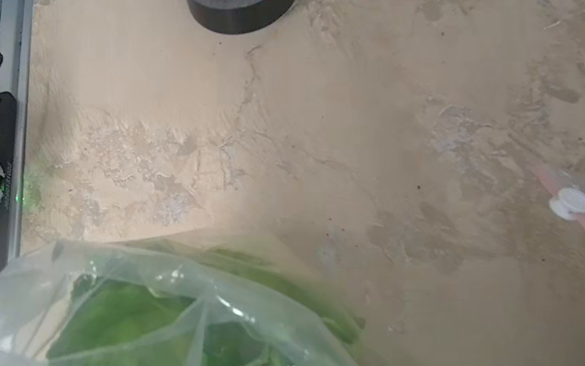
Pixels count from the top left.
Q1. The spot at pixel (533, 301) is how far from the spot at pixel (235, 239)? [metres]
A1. 0.190 m

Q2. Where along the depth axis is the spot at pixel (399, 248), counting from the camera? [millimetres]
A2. 363 mm

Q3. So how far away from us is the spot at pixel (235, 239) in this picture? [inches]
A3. 14.3 in

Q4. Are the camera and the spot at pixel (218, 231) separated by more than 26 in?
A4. No

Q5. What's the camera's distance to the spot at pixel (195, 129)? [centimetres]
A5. 40.1 cm

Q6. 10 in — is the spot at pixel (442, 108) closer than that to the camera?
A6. No

